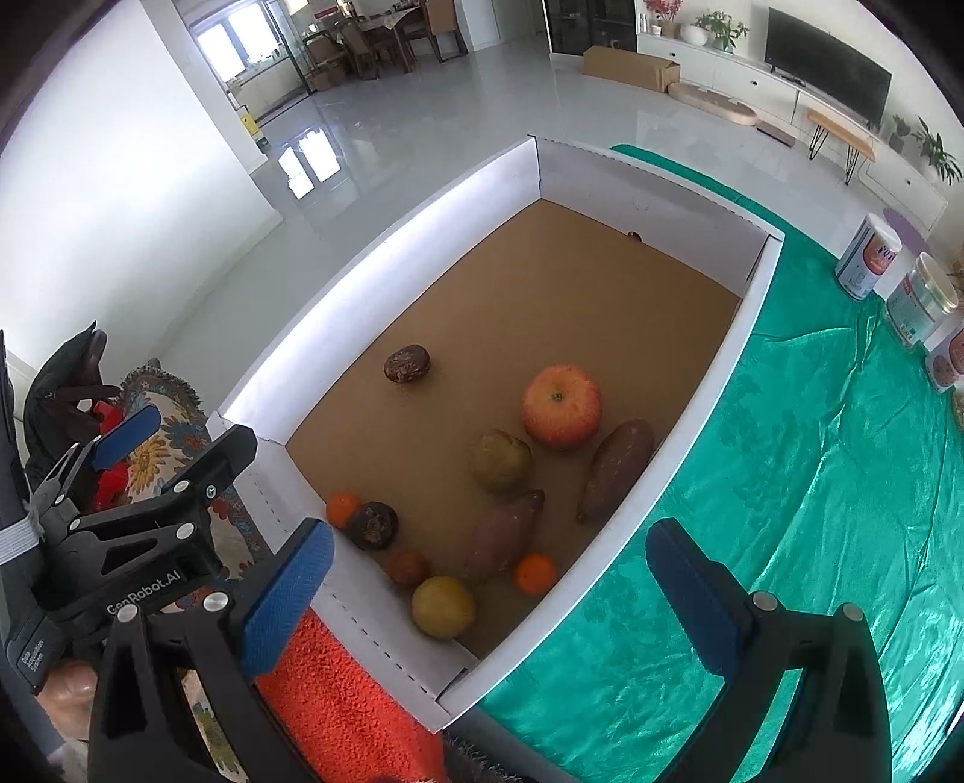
<question>Packing a shelf left to right in the order shown in the photo, does the dark round fruit located at (374, 526) go in before or after the apple located at (562, 405)?
1. before
2. after</question>
<answer>1</answer>
<question>To guard the dark round fruit located at (374, 526) against a sideways collision with the apple located at (562, 405), on which side of the dark round fruit located at (374, 526) should a bumper go, left or right?
1. left
2. right</question>
<answer>2</answer>
